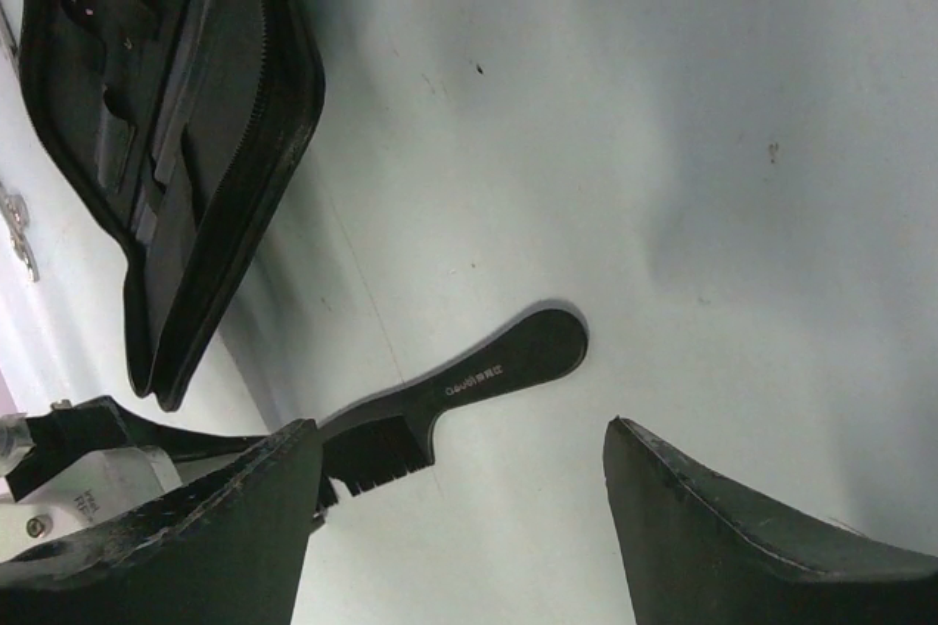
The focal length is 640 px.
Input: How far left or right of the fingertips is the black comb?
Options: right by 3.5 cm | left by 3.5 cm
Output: left by 3.5 cm
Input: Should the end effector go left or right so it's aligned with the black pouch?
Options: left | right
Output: left
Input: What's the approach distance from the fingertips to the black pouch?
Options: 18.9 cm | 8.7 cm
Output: 18.9 cm
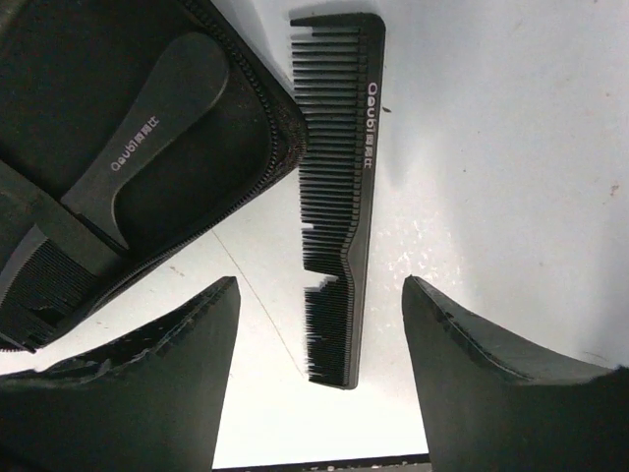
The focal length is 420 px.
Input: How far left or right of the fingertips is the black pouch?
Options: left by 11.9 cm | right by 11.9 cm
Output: left by 11.9 cm
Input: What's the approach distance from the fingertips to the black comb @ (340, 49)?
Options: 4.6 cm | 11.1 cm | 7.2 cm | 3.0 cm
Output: 4.6 cm
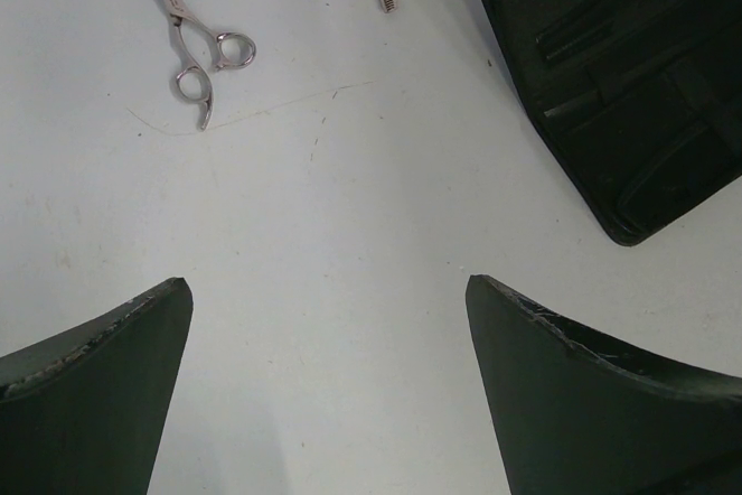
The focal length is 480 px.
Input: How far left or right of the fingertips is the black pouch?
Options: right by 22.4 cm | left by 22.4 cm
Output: right by 22.4 cm
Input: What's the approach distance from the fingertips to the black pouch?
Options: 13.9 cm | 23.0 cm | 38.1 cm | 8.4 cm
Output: 23.0 cm
